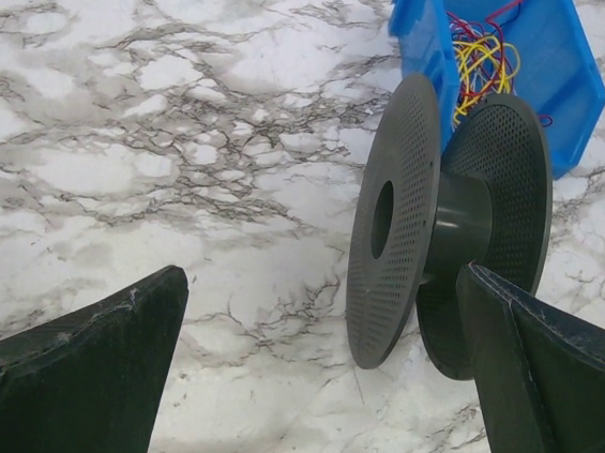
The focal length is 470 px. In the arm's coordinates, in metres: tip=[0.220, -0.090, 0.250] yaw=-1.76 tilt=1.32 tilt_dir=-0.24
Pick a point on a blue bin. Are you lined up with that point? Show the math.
Blue bin: pixel (574, 74)
Spot straight below the gripper: (270, 372)
Error right in the image ≈ 0.256 m
Error up in the image ≈ 0.258 m
Image right, in the arm's axes = (cos(yaw), sin(yaw)) = (cos(-1.76), sin(-1.76)) = (-0.188, -0.982)
Image up, in the arm's axes = (-sin(yaw), cos(yaw)) = (0.982, -0.188)
Move = error right × image right + error up × image up = 0.256 × (-0.188, -0.982) + 0.258 × (0.982, -0.188) = (0.205, -0.300) m
New position = tip + move = (0.220, -0.090) + (0.205, -0.300) = (0.425, -0.390) m
Length of the move = √(0.205² + (-0.300)²) = 0.363 m
Lined up (within 0.02 m)? 0.363 ≥ 0.02, so no
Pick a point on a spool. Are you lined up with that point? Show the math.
Spool: pixel (447, 224)
Spot straight below the gripper: (270, 372)
Error right in the image ≈ 0.094 m
Error up in the image ≈ 0.074 m
Image right, in the arm's axes = (cos(yaw), sin(yaw)) = (cos(-1.76), sin(-1.76)) = (-0.188, -0.982)
Image up, in the arm's axes = (-sin(yaw), cos(yaw)) = (0.982, -0.188)
Move = error right × image right + error up × image up = 0.094 × (-0.188, -0.982) + 0.074 × (0.982, -0.188) = (0.055, -0.106) m
New position = tip + move = (0.220, -0.090) + (0.055, -0.106) = (0.275, -0.196) m
Length of the move = √(0.055² + (-0.106)²) = 0.119 m
Lined up (within 0.02 m)? 0.119 ≥ 0.02, so no
